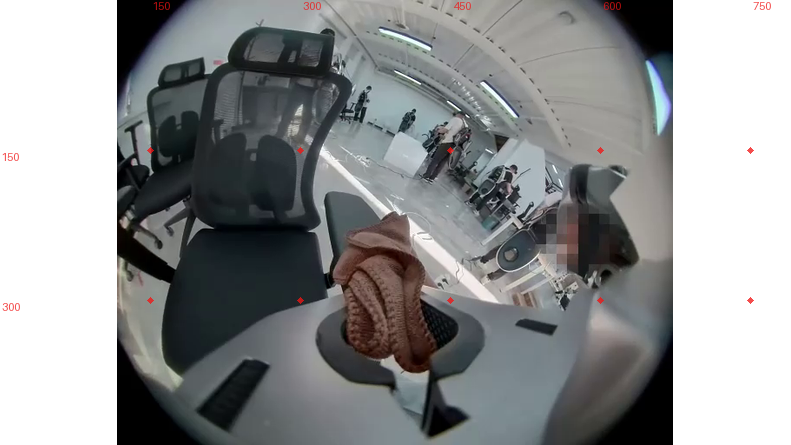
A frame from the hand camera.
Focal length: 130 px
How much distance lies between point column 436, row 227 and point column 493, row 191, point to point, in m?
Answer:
about 2.21 meters
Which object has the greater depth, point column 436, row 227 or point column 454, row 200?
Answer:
point column 454, row 200
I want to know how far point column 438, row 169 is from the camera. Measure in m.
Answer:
about 2.80 meters
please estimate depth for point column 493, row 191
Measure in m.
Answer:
about 2.74 meters
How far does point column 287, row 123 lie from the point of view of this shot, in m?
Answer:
about 0.27 meters
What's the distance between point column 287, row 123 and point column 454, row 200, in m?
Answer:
about 3.32 meters
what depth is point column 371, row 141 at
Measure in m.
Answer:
about 3.20 meters
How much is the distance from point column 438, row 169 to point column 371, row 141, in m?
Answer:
about 1.96 meters
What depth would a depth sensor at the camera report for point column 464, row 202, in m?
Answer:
about 3.32 meters
